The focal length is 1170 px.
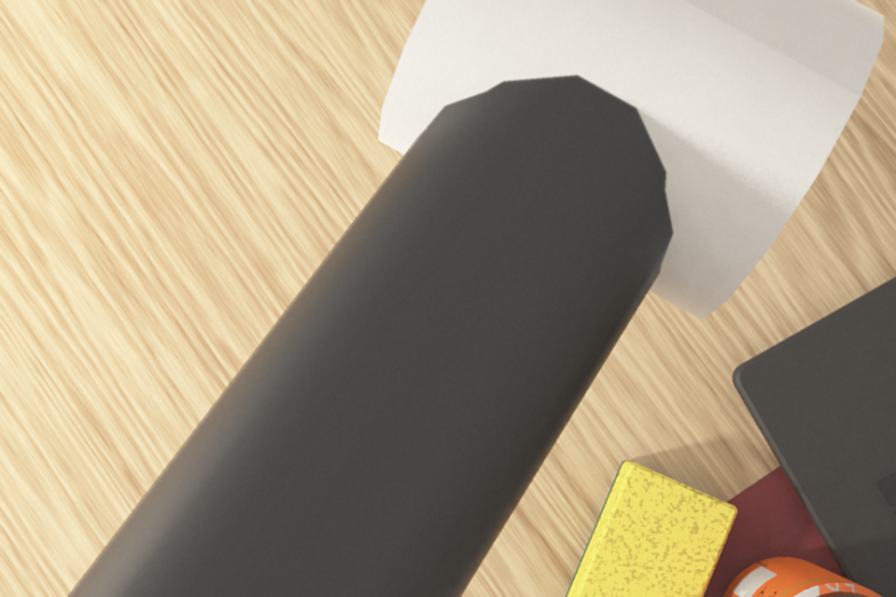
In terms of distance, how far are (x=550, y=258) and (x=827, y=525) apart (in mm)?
511

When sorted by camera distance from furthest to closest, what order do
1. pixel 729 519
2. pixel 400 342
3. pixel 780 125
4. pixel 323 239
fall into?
1. pixel 323 239
2. pixel 729 519
3. pixel 780 125
4. pixel 400 342

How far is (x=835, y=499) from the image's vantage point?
681 millimetres

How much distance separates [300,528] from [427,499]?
24 millimetres

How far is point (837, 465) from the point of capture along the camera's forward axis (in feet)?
2.240

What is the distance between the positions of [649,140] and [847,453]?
493 millimetres

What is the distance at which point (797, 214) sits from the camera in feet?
2.327

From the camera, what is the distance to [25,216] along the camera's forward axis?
70.8 cm

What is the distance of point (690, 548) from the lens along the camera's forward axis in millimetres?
658

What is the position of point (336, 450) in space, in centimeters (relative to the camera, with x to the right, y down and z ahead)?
(-2.0, 2.7, 21.0)

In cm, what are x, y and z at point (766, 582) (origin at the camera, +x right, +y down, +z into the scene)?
(17.4, 15.5, 63.6)

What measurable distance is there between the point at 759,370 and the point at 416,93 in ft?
1.565

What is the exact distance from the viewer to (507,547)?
0.692 meters

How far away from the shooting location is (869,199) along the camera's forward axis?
2.330 ft

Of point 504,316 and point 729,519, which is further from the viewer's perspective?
point 729,519

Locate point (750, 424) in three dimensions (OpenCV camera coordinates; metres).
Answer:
(0.182, 0.076, 0.698)

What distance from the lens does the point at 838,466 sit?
2.240 feet

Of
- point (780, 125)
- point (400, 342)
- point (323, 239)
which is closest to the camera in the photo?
point (400, 342)

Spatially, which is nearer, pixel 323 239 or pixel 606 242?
pixel 606 242

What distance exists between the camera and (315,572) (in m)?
0.202

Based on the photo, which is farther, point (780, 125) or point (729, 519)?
point (729, 519)

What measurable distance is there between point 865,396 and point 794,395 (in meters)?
0.042

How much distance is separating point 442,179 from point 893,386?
526 mm
